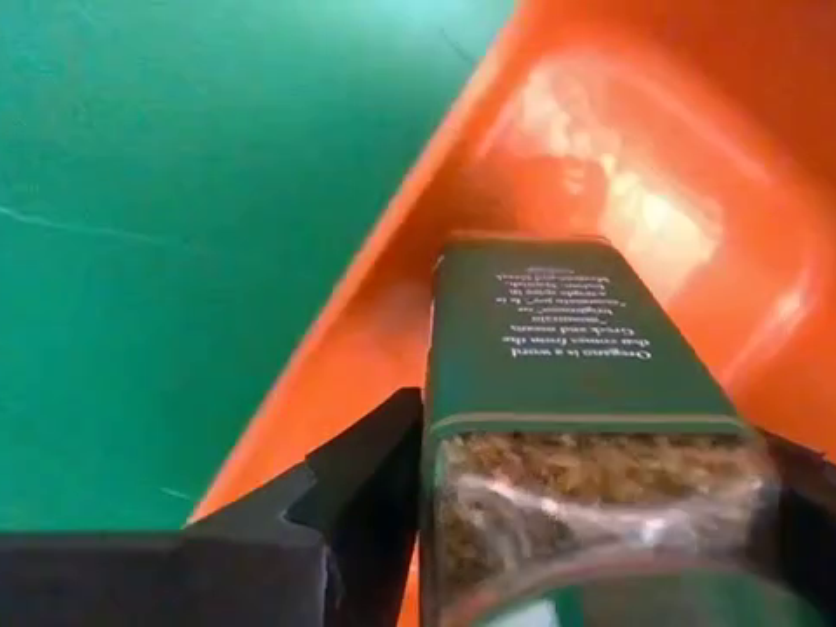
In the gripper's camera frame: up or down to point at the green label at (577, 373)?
Move up in the image.
